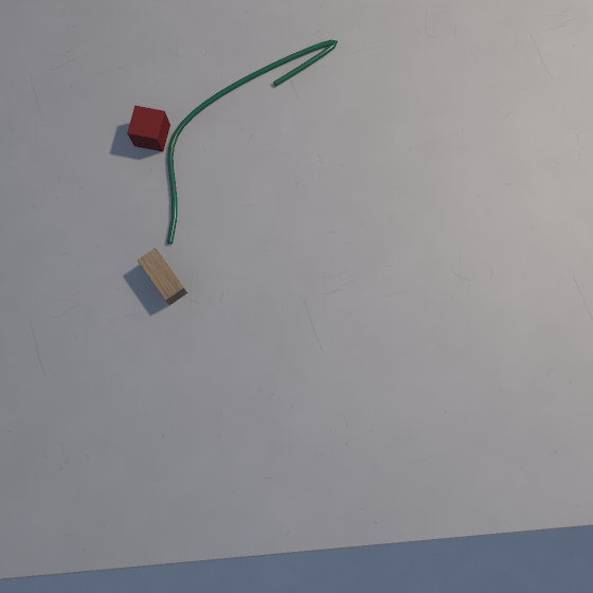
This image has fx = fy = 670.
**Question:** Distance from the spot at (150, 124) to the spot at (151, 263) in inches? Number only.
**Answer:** 6.3

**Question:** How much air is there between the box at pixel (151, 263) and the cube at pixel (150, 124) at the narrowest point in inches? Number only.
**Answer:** 4.9

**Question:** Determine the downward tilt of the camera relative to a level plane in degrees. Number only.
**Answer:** 78

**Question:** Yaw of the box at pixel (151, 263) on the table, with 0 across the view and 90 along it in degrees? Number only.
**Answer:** 54

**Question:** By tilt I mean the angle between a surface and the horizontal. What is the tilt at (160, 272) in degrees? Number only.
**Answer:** 0

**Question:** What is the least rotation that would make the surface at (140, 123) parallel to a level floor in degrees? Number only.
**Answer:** 0

